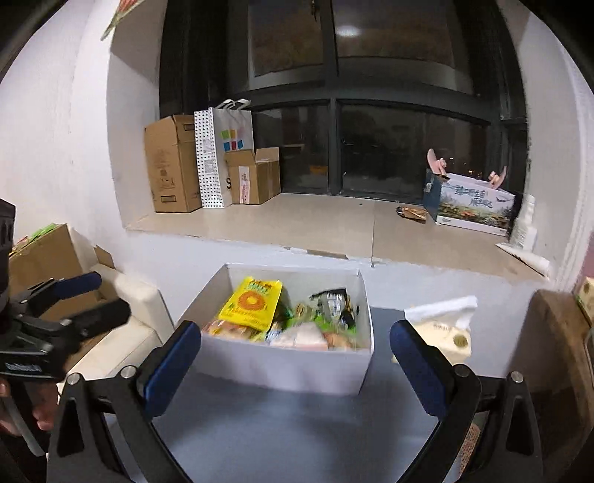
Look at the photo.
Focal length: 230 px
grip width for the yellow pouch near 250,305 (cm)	8.2
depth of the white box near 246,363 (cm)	30.4
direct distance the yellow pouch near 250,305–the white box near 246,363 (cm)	10.1
